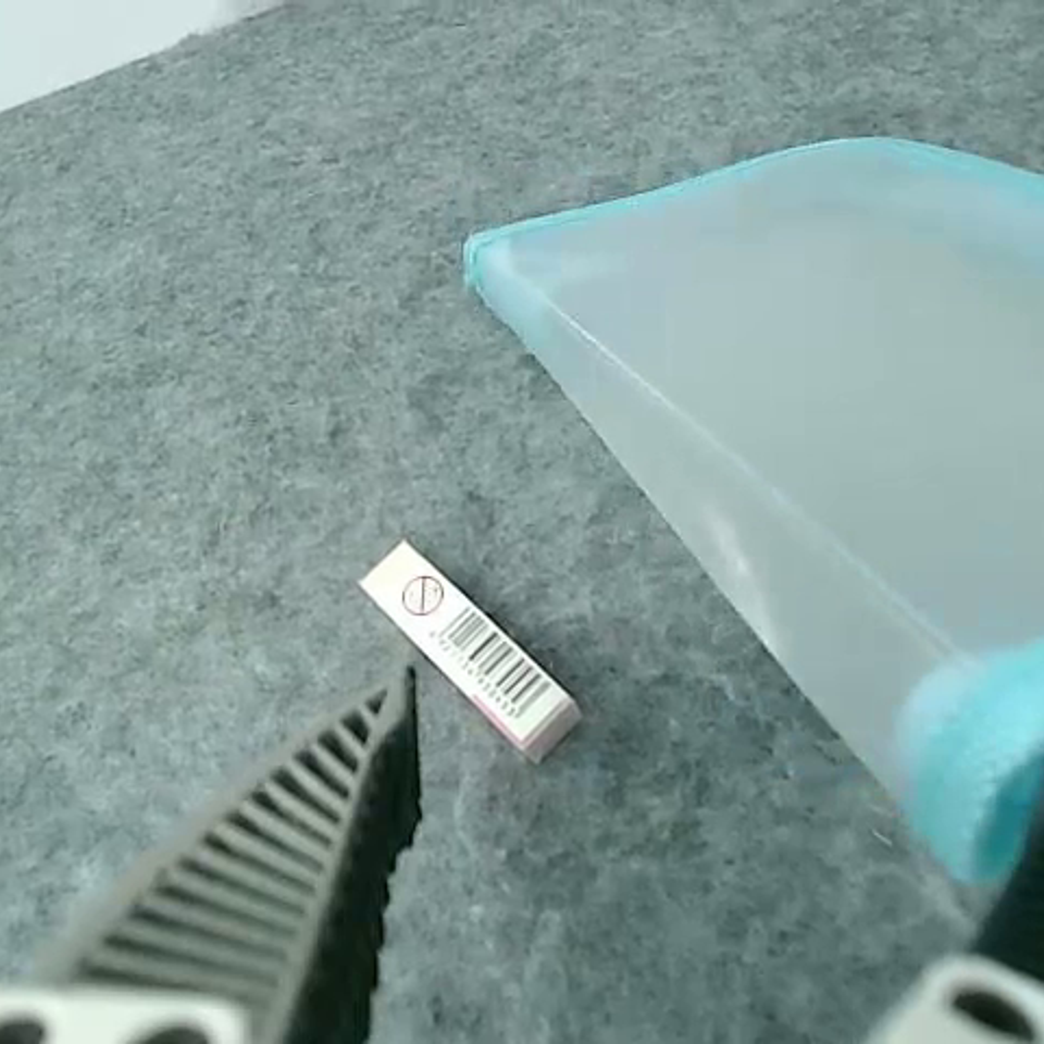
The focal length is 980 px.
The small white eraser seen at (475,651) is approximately 17 millimetres in width.
